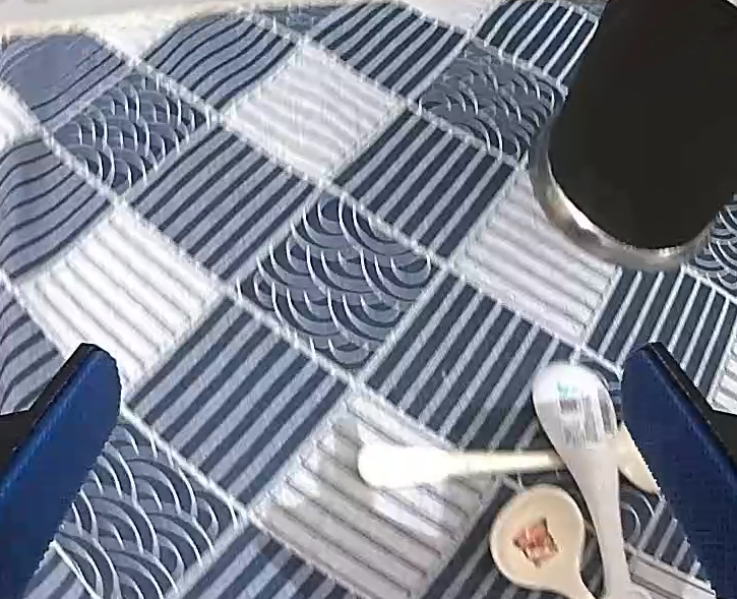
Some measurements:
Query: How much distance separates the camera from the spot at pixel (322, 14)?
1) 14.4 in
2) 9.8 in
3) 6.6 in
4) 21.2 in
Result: 1
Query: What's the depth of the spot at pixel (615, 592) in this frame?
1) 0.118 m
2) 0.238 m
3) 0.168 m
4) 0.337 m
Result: 2
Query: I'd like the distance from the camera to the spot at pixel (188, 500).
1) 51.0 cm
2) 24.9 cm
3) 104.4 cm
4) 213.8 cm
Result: 2
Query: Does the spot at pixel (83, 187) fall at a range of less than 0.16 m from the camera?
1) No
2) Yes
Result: 1
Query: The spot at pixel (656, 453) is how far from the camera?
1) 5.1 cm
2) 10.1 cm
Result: 2
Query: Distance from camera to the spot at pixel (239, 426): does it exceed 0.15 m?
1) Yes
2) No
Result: 1
